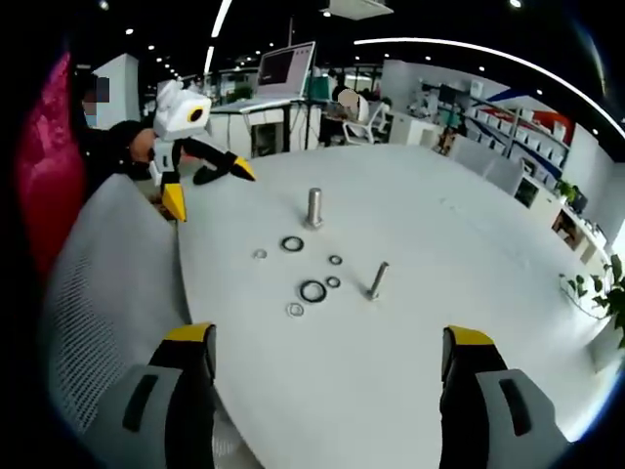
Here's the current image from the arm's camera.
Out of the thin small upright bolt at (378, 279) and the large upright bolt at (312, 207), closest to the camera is the thin small upright bolt.
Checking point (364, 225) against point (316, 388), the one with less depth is point (316, 388).
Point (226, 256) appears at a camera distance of 11 inches.
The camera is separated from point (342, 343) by 8 inches.
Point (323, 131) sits 87 inches from the camera.
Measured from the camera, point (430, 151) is 36 inches away.
